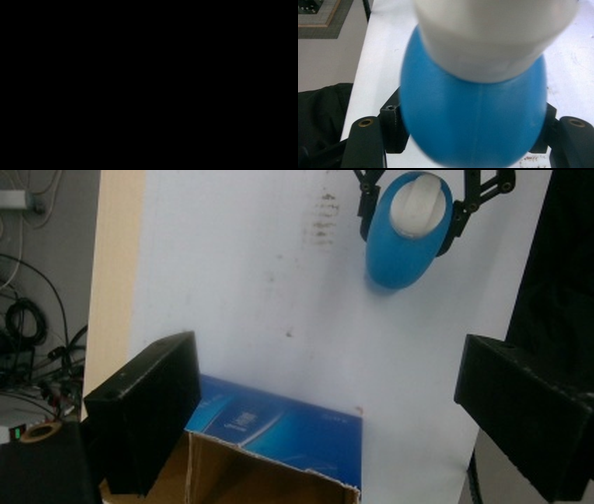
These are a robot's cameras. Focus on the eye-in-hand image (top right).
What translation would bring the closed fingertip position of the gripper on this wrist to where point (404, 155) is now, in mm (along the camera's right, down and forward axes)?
(-59, 81, 73)

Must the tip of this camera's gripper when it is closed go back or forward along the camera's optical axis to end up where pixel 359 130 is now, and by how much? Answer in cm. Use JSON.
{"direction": "back", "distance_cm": 4.8}

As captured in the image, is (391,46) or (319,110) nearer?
(391,46)

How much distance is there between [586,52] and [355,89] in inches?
14.86

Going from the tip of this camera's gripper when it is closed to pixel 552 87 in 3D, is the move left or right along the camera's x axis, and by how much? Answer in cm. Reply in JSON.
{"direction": "right", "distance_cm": 15.0}

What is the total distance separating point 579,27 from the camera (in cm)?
27.9

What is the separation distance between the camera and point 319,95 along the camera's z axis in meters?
0.32

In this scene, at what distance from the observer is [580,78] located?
0.758 ft

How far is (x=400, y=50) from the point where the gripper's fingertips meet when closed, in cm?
18.2

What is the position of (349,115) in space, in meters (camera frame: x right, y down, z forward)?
(-0.133, 0.044, 0.208)

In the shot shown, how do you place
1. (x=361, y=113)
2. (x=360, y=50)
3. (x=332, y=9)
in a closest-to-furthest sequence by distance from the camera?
(x=361, y=113) < (x=360, y=50) < (x=332, y=9)

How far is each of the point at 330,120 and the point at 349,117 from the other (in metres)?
0.14

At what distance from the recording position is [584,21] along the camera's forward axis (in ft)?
0.94

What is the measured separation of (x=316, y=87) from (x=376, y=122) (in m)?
1.13

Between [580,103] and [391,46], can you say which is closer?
[580,103]

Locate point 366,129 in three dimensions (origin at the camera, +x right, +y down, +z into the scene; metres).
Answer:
(-0.035, 0.020, 0.066)

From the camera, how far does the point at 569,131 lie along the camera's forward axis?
6.3 cm

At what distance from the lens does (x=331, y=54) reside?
1.03m

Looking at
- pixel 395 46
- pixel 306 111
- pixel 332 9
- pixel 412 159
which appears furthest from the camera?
pixel 332 9

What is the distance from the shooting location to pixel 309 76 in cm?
94.5

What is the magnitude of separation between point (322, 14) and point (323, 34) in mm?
181

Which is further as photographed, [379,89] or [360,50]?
[360,50]

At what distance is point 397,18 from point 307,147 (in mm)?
288

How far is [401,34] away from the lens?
276 millimetres

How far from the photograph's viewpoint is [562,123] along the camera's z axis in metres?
0.07

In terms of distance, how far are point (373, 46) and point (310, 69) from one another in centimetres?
103.0

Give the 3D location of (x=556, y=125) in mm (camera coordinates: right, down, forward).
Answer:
(53, 20, 72)
